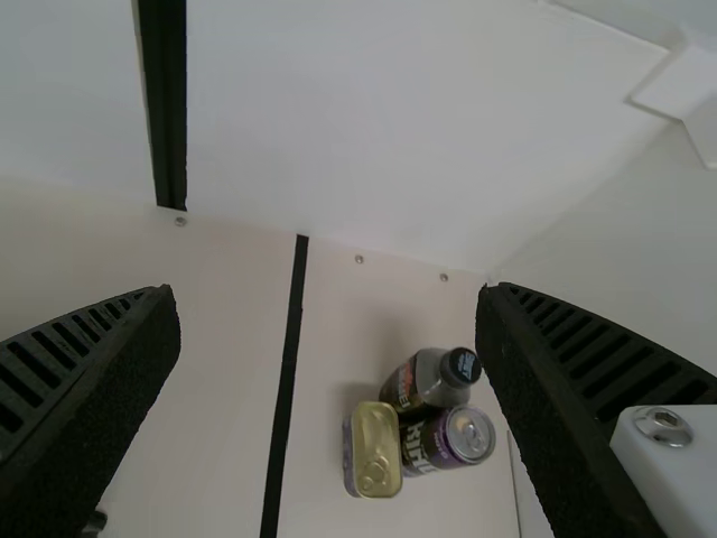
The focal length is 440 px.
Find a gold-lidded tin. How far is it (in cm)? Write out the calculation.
Location: (372, 439)
Edges: (343, 450), (399, 450)
Span in pixels = 399 - 343 = 56 px
Actual span ≈ 6.3 cm
Distance from the camera = focal length × actual span / span in pixels = 440 × 6.3 / 56 = 49.5 cm
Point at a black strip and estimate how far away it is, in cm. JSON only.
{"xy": [163, 17], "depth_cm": 37.1}
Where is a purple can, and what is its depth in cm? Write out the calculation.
Location: (454, 439)
Edges: (441, 413), (452, 468)
Span in pixels = √((452 - 441)² + (468 - 413)²) = 56 px
Actual span ≈ 5.3 cm
Distance from the camera = focal length × actual span / span in pixels = 440 × 5.3 / 56 = 41.6 cm
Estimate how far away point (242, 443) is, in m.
0.489
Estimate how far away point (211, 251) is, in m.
0.590
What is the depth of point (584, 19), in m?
0.366
